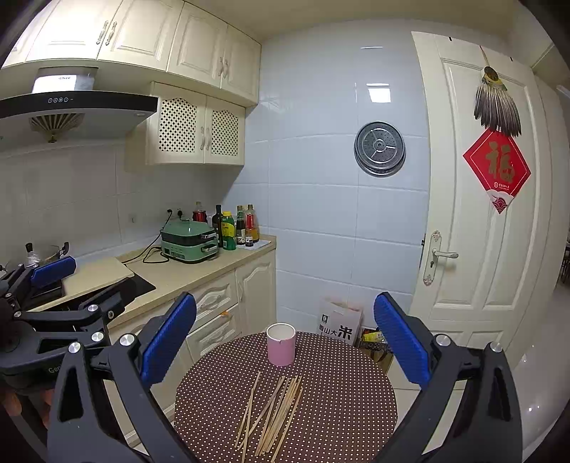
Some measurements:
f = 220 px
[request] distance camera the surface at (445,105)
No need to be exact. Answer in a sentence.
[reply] The range from the camera to the surface at (445,105) is 0.6m.
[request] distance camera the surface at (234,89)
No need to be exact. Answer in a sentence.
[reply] The range from the camera to the surface at (234,89) is 1.1m.
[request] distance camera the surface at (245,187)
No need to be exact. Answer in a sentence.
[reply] The range from the camera to the surface at (245,187) is 1.5m.
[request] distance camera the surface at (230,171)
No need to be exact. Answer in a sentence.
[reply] The range from the camera to the surface at (230,171) is 1.6m.
